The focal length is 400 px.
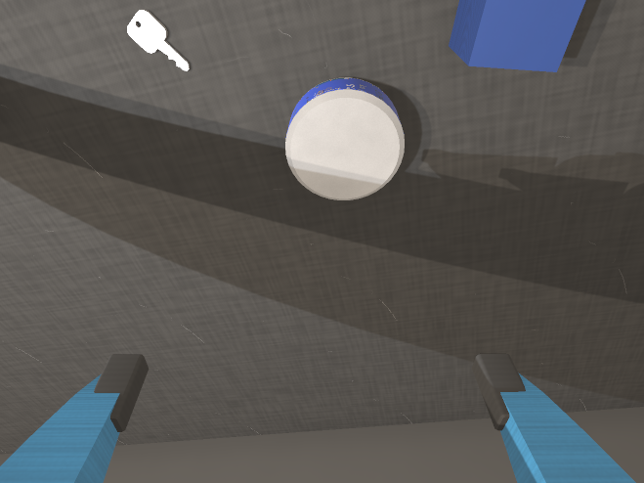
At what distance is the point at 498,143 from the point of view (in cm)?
31.2

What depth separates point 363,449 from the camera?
0.561 meters

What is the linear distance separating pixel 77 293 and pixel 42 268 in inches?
1.70

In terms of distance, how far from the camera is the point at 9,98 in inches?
11.80

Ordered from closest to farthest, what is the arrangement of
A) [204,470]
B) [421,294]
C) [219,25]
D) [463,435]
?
[219,25] < [421,294] < [463,435] < [204,470]

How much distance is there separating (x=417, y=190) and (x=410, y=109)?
0.233 ft

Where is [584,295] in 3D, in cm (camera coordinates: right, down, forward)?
(26.6, 5.5, 41.0)

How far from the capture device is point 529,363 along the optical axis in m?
0.480

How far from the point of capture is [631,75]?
27.9 cm

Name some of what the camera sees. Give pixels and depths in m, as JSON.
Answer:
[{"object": "can", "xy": [344, 139], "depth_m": 0.276}, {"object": "cube", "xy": [518, 20], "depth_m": 0.215}, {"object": "key", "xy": [153, 37], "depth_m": 0.268}]

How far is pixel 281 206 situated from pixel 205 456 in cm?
45.5

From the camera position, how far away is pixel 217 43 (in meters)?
0.273

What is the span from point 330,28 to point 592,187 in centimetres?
24.8

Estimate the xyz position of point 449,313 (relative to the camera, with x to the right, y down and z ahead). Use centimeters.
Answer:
(13.6, 7.7, 43.1)

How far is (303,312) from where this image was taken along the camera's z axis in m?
0.437

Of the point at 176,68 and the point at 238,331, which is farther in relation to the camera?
the point at 238,331

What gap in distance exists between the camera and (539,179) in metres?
0.330
